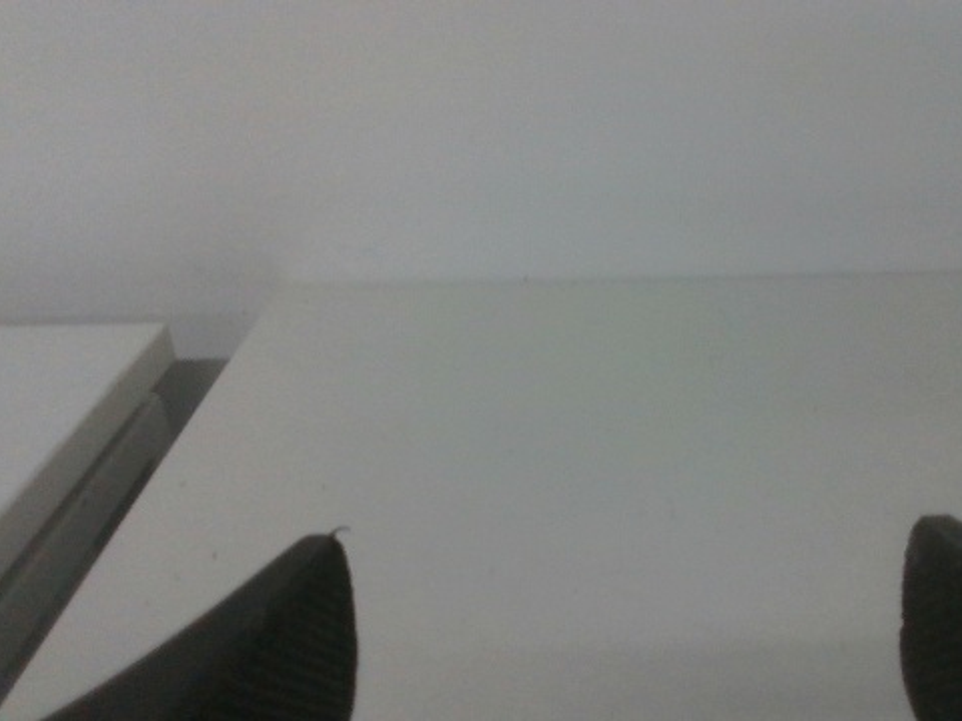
To center on the ledge at (x=47, y=431), the arm must translate left.
